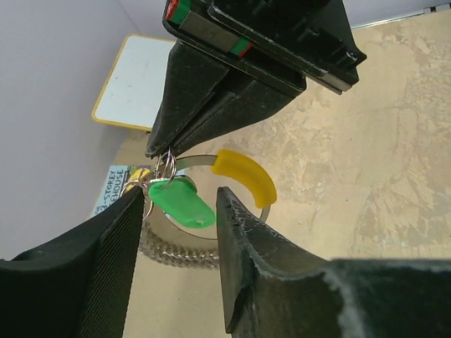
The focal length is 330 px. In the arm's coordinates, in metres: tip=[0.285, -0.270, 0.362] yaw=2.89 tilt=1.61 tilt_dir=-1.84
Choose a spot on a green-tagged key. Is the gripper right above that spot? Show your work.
Green-tagged key: pixel (176, 197)
Going straight down, the gripper lands at: (205, 220)
Gap right in the picture ≈ -0.009 m
Gap up in the picture ≈ 0.008 m
Picture right, in the arm's axes = (cos(yaw), sin(yaw)) = (cos(2.89), sin(2.89)) = (-0.969, 0.249)
Picture up, in the arm's axes = (-sin(yaw), cos(yaw)) = (-0.249, -0.969)
Move = gap right × picture right + gap up × picture up = -0.009 × (-0.969, 0.249) + 0.008 × (-0.249, -0.969) = (0.007, -0.010) m
Goal = tip + move = (0.285, -0.270) + (0.007, -0.010) = (0.292, -0.280) m
Length of the move = √(0.007² + (-0.010)²) = 0.012 m
Lined up (within 0.02 m)? 0.012 < 0.02, so yes
